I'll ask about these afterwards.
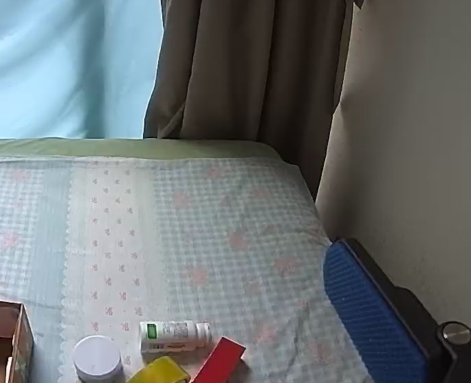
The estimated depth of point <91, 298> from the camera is 0.665 m.
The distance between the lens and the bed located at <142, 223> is 0.819 m.
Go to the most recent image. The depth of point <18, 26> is 0.965 m.
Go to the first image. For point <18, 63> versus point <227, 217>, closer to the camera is point <227, 217>.
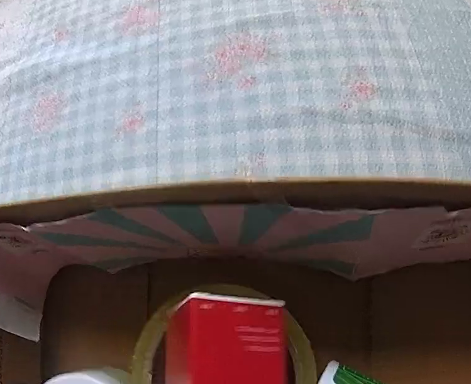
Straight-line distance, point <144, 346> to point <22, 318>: 0.090 m.
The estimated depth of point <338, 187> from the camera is 0.129 m.
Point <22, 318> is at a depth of 0.207 m.
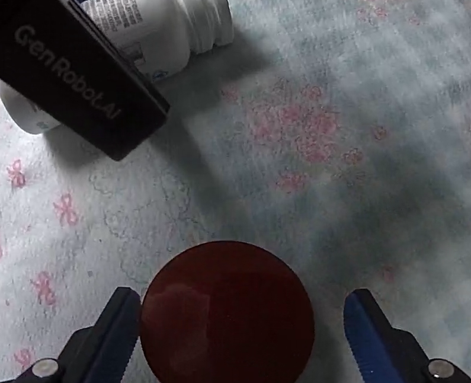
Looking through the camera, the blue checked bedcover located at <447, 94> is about 0.147 m away.
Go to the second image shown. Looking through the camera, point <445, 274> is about 0.192 m away.
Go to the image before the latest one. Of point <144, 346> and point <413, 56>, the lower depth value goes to point <144, 346>.
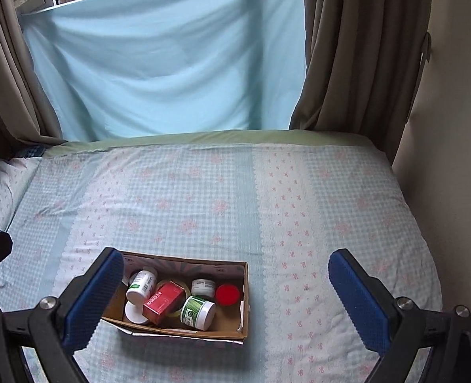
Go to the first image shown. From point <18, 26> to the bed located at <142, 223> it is 0.659 m.
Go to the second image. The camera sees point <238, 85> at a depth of 0.265 m.
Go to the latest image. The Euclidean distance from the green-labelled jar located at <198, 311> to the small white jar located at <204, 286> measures 0.065 m.
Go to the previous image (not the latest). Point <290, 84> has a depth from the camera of 0.159 m.
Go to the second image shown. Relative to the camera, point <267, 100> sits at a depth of 0.256 m.
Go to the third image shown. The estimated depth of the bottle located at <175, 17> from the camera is 0.136 m.
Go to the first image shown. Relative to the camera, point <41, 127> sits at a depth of 1.176 m.
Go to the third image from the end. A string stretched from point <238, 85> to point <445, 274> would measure 0.179 m.
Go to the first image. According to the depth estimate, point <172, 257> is 0.768 m from the camera.
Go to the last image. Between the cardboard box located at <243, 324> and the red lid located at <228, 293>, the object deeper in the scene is the red lid.
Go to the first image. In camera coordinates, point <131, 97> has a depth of 1.202 m.
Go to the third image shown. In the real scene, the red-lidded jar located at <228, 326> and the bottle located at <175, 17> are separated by 0.118 m, point to point.
